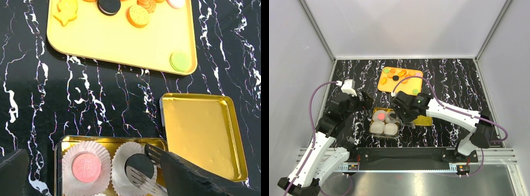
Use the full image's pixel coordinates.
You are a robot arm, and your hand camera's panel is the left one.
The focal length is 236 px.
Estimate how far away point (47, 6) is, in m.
0.424
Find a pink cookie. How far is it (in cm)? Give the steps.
Location: (86, 167)
Edge pixels: (71, 167), (101, 167)
Size in pixels = 101 - 71 = 30 px
Physical size ≈ 4.5 cm
Distance from the camera = focal length × physical size / size in pixels = 236 × 4.5 / 30 = 35.4 cm
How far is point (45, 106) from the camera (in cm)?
38.0
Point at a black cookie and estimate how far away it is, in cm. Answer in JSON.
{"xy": [140, 165], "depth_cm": 35.2}
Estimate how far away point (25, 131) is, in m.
0.362
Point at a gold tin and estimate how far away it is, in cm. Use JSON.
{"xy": [111, 140], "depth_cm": 36.1}
